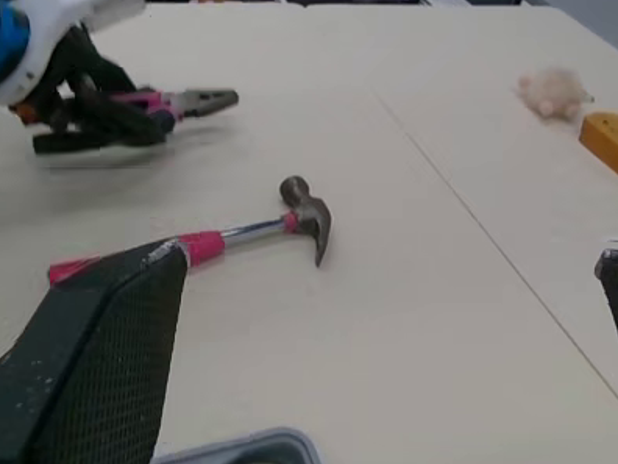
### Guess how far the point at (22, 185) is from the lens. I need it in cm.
41.7cm from the camera.

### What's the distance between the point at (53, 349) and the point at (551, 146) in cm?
Straight line: 55.6cm.

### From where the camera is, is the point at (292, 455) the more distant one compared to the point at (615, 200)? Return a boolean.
False

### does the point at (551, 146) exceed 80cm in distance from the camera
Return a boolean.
False

